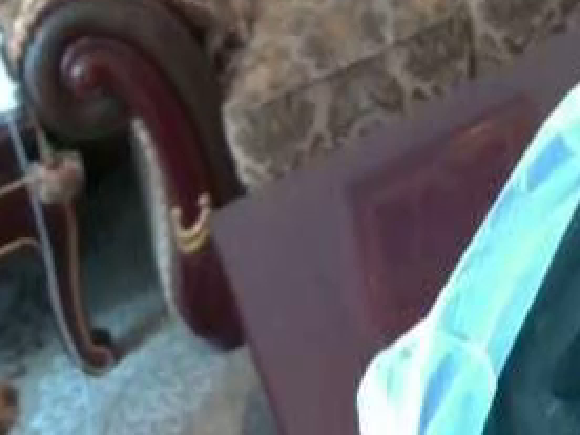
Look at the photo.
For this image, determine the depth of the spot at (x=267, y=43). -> 1.405 meters
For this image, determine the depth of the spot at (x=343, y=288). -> 0.790 meters
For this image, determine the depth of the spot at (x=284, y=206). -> 0.934 meters
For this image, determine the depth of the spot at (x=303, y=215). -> 0.910 meters
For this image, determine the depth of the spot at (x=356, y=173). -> 0.943 meters
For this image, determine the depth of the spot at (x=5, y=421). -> 1.072 meters
